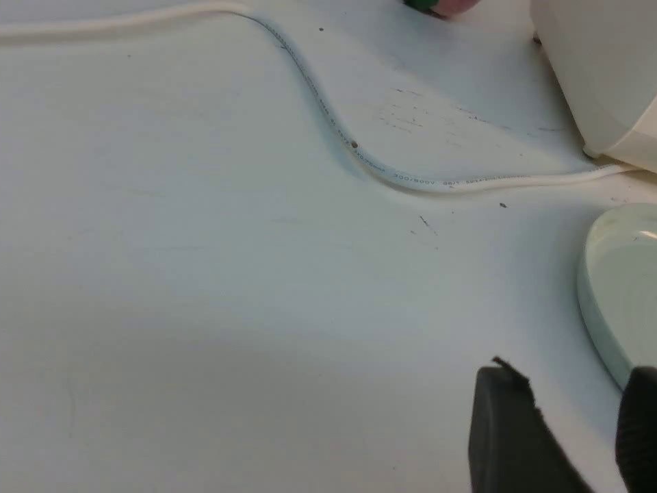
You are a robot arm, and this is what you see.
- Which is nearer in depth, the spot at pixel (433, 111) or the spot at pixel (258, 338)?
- The spot at pixel (258, 338)
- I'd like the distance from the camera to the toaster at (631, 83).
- 14.9 inches
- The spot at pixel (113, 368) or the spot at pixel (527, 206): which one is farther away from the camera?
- The spot at pixel (527, 206)
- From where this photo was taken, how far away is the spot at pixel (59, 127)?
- 11.1 inches
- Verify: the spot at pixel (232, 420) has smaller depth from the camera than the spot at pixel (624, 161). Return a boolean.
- True
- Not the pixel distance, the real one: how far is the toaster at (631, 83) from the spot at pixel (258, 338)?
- 11.3 inches
